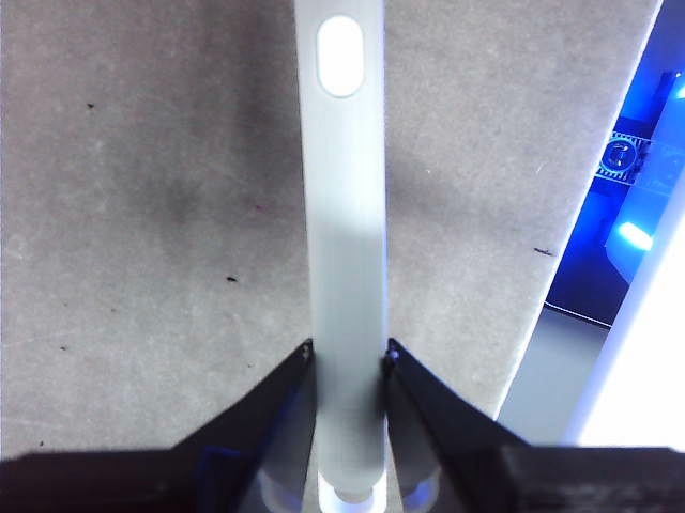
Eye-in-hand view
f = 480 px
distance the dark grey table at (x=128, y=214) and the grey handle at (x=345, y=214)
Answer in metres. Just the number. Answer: 0.203
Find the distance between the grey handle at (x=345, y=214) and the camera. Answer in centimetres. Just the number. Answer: 10.8
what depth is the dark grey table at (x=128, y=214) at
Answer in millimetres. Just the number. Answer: 270
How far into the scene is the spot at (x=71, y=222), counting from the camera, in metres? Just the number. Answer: 0.280
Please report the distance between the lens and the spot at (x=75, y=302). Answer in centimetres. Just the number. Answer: 28.9
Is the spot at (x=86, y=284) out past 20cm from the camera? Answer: Yes.
